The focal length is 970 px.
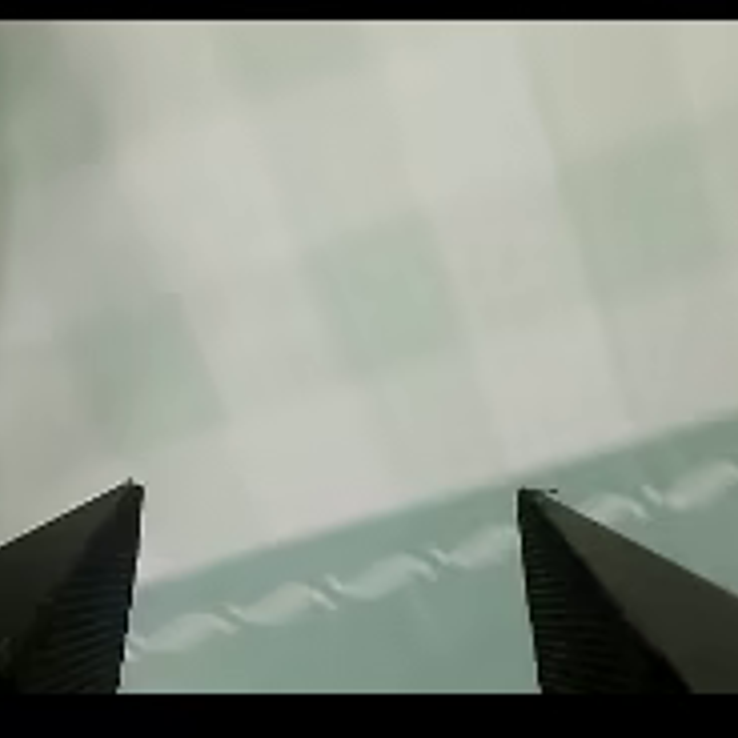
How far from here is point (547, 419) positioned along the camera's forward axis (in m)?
0.29

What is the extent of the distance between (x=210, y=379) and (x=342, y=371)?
40 mm

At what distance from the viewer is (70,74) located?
0.26 meters

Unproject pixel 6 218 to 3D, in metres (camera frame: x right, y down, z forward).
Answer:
(-0.106, -0.044, 0.278)

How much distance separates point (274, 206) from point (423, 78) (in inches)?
2.15

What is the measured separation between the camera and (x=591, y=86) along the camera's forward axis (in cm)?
26.6

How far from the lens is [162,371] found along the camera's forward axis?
0.958ft

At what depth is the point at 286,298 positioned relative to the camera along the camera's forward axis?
28.5 centimetres

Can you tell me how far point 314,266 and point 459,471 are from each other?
0.255ft

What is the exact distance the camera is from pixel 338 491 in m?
0.30

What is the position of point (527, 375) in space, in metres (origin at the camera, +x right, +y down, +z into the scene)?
(0.048, 0.002, 0.291)

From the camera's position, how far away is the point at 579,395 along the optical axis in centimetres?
29.2

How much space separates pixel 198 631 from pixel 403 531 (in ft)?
0.25

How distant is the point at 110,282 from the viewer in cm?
28.4

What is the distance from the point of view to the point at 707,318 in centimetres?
28.6

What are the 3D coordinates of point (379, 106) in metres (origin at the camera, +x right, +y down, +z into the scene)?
(0.003, -0.073, 0.267)

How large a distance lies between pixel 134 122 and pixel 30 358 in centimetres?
8.0

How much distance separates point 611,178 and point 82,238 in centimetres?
15.3
